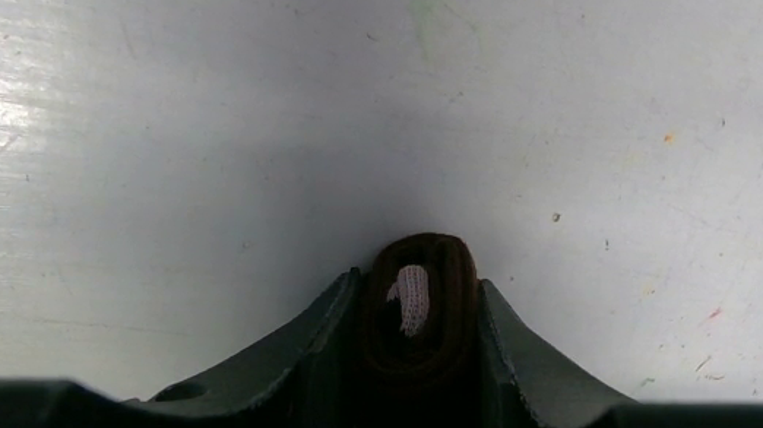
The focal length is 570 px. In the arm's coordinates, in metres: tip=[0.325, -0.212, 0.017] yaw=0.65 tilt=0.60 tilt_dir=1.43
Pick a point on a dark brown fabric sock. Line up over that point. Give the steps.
Dark brown fabric sock: at (412, 384)
Where the gripper would land: (419, 289)
Error right in the image: about -0.013 m
Error up in the image: about -0.004 m
Image right, in the arm's axes = (cos(yaw), sin(yaw)) = (cos(0.65), sin(0.65)) = (0.796, 0.605)
Image up, in the arm's axes = (-sin(yaw), cos(yaw)) = (-0.605, 0.796)
Move = error right * image right + error up * image up = -0.013 * (0.796, 0.605) + (-0.004) * (-0.605, 0.796) = (-0.008, -0.011) m
Target = tip + move = (0.325, -0.212) + (-0.008, -0.011) = (0.317, -0.223) m
Length of the move = sqrt((-0.008)^2 + (-0.011)^2) = 0.014 m
Lined up to begin with (within 0.02 m)? 0.014 < 0.02, so yes
